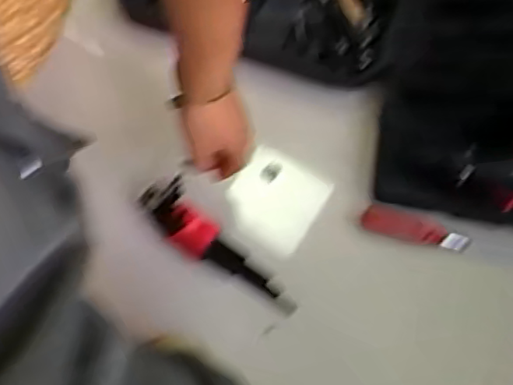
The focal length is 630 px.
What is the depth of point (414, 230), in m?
0.65
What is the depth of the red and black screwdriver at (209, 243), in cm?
64.6
